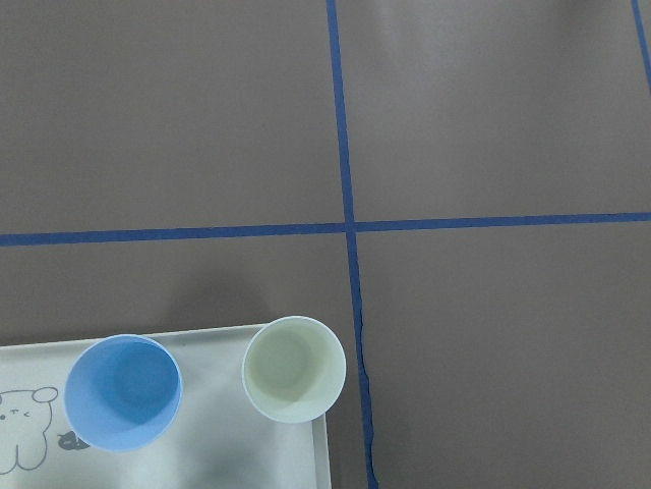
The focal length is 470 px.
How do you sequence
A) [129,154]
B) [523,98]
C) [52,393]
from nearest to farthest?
1. [52,393]
2. [129,154]
3. [523,98]

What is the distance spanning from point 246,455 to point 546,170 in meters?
0.421

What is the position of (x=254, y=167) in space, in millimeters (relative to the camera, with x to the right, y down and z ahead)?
(-68, -76, 451)

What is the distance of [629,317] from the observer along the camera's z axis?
50.9cm

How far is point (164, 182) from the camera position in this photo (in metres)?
0.432

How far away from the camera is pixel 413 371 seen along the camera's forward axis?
0.450m

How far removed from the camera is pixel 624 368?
19.57 inches

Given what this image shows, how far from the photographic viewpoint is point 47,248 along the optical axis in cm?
40.2

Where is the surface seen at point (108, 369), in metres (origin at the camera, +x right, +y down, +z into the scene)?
(-0.172, 0.096, 0.373)

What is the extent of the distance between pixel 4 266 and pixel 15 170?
0.273 feet

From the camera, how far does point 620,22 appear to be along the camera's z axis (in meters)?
0.576

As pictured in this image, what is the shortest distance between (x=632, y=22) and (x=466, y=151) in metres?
0.300

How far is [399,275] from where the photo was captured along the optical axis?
0.463 m

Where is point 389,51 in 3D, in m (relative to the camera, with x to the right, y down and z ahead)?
(0.067, -0.207, 0.502)

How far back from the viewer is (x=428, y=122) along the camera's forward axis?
49.8 centimetres

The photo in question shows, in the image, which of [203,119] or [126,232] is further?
[203,119]

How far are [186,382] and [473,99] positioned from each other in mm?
408

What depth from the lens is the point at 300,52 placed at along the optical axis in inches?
18.93

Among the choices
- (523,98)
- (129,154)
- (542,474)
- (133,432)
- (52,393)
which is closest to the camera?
(133,432)

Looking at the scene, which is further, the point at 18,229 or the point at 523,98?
the point at 523,98

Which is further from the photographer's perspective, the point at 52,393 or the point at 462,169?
the point at 462,169

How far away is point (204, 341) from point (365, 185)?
21.2cm

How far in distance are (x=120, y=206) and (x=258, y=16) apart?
0.769 feet
